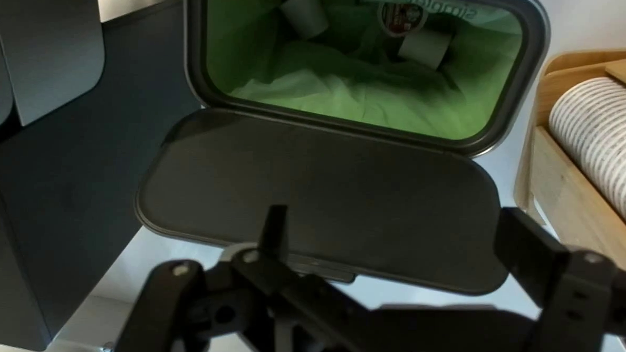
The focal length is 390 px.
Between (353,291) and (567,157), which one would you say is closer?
(567,157)

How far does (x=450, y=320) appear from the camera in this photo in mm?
90

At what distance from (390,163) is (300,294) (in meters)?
0.194

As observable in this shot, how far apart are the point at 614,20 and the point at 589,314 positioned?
0.469m

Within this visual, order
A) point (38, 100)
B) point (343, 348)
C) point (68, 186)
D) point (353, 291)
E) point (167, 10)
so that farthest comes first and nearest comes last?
point (353, 291) > point (167, 10) > point (68, 186) > point (38, 100) > point (343, 348)

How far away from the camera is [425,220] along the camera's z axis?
0.798 ft

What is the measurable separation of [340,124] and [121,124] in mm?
194

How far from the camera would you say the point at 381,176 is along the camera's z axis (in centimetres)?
26.3

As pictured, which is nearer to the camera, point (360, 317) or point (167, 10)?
point (360, 317)

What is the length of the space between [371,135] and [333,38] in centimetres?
18.7

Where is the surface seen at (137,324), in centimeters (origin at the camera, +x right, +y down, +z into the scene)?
(-4.0, 3.3, 8.7)

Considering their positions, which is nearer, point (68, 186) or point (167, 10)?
point (68, 186)

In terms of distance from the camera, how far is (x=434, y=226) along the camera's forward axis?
0.791 feet

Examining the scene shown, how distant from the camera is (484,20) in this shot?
261 millimetres

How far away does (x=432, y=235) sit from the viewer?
0.237 m

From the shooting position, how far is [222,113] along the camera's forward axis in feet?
0.946

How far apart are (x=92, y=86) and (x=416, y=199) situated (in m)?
0.250

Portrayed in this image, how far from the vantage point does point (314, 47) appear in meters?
0.394

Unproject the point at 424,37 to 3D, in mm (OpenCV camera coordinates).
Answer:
(118, -147, 408)

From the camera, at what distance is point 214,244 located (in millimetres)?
221

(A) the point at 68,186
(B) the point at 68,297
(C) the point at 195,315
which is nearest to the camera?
(C) the point at 195,315

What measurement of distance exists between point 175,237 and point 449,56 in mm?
335

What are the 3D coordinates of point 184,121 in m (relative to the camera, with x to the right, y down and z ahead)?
(-0.092, -0.039, 0.280)
